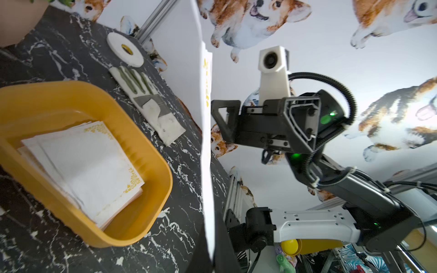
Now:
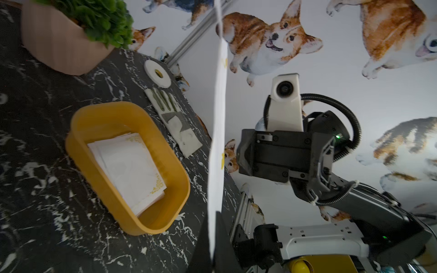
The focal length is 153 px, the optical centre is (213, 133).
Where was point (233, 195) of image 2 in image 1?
[222, 180]
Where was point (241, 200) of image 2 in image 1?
[230, 184]
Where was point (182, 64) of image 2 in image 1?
[156, 39]
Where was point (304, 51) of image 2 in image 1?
[291, 20]
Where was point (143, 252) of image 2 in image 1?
[119, 263]
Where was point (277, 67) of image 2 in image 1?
[262, 39]
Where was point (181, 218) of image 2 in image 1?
[165, 214]
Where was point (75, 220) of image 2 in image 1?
[11, 245]
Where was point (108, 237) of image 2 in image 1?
[66, 256]
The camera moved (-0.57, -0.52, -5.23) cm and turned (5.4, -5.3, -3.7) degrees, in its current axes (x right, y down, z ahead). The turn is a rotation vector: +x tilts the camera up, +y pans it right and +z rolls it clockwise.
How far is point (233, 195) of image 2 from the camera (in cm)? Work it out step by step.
In image 1: (222, 180)
Lens distortion: small
Corrected for the turn = (222, 180) rotated by (-5.4, 5.3, 3.7) degrees = (233, 198)
Parallax in y = 198 - 195 = 3 px, too small to triangulate
Depth ≈ 64.4 cm
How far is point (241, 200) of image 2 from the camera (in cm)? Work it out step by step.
In image 1: (230, 184)
Lens distortion: small, but non-square pixels can throw off triangulation
Depth ≈ 68.2 cm
